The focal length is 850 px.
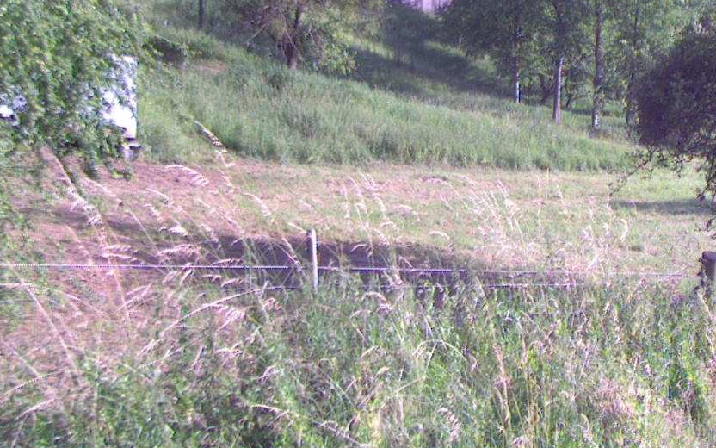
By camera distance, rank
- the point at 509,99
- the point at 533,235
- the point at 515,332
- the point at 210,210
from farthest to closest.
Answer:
the point at 509,99 → the point at 533,235 → the point at 210,210 → the point at 515,332

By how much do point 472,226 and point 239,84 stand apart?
1472 centimetres

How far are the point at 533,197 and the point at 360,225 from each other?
970cm

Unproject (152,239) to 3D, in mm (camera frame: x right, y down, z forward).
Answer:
(-3022, 227, 13274)

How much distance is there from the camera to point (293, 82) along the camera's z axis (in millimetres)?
32167

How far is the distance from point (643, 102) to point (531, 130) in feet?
71.1

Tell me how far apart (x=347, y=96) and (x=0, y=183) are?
26380mm

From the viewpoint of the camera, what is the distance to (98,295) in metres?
9.43

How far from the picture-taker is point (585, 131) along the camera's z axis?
44.4 meters

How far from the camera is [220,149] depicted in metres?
27.4

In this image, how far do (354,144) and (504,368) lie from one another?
24459 millimetres

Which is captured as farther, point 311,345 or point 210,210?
point 210,210

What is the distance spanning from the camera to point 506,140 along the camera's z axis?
34.6 m

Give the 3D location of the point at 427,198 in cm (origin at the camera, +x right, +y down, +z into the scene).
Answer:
(198, -69, 2395)

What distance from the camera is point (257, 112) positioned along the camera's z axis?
29.7 m

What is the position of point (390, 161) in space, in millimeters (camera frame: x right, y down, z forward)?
(1188, -2084, 29845)

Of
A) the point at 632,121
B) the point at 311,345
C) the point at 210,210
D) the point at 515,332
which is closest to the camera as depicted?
the point at 311,345

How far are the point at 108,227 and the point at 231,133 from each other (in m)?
14.9

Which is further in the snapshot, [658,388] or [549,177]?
[549,177]

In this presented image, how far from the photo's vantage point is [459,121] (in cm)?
3532

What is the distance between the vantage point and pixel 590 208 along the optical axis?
2457cm

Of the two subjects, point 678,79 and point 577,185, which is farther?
point 577,185

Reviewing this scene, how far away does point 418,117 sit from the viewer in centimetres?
3422
